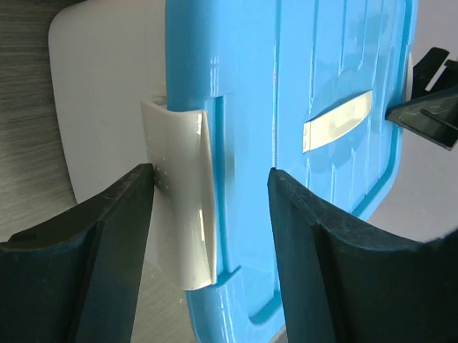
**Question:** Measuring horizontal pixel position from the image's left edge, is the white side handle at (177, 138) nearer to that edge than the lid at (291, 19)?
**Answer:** yes

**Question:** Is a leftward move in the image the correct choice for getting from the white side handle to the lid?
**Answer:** no

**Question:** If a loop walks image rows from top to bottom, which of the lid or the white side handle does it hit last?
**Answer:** the white side handle

